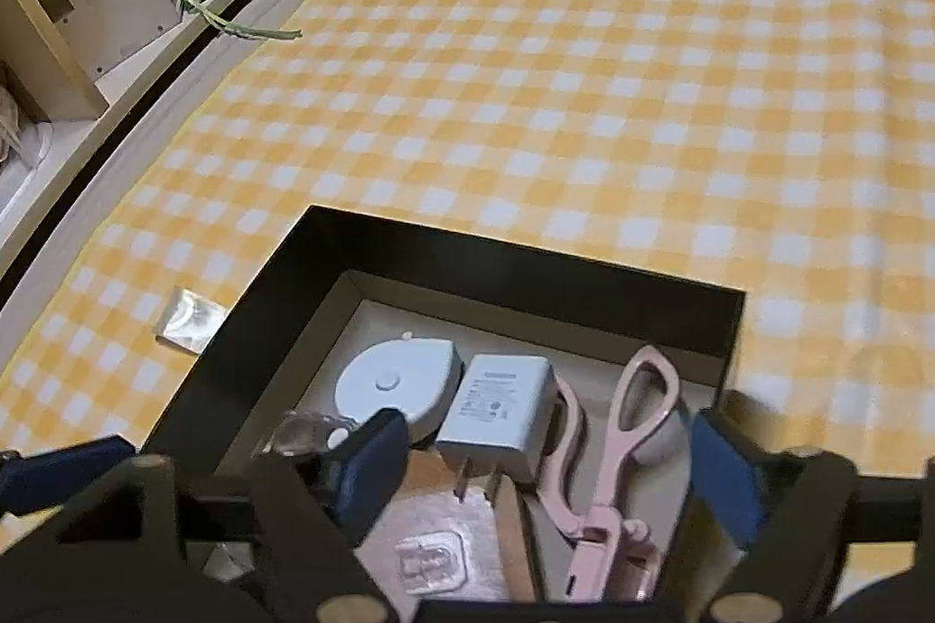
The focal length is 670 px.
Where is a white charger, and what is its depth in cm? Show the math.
Location: (502, 407)
Edges: (452, 401), (548, 425)
Size in the image = √((548 - 452)² + (425 - 401)²) = 99 px
Actual size ≈ 3.8 cm
Depth = focal length × actual size / size in the image = 670 × 3.8 / 99 = 25.7 cm
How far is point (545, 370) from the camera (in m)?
0.26
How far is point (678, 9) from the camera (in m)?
0.47
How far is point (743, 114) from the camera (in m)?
0.38
